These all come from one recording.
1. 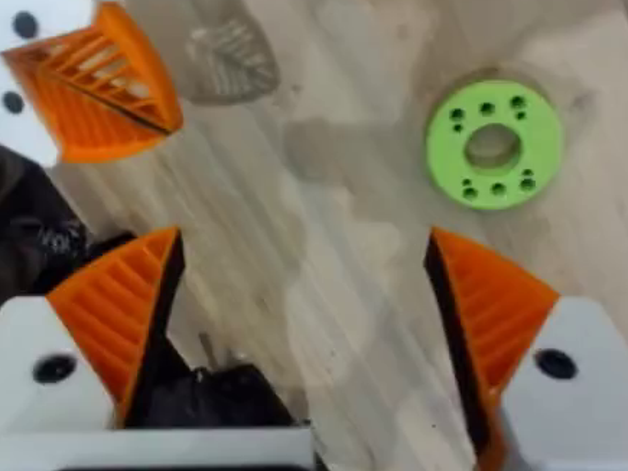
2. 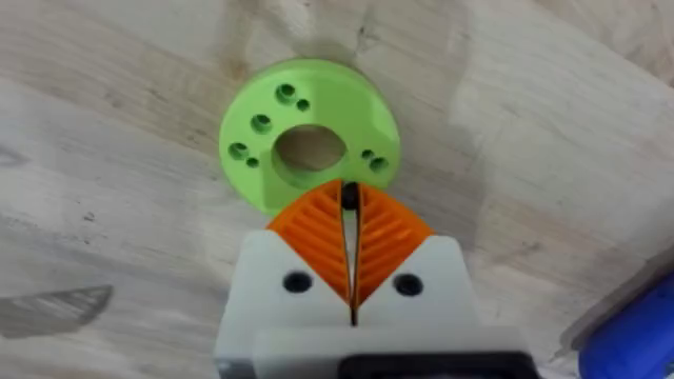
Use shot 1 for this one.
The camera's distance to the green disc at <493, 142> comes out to 37.6 cm.
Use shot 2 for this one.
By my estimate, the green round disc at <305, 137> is 20.1 cm from the camera.
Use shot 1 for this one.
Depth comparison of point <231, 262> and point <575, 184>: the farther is point <231, 262>.
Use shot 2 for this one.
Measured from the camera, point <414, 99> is 19.3 cm away.
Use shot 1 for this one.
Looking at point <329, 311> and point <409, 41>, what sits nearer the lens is point <409, 41>.
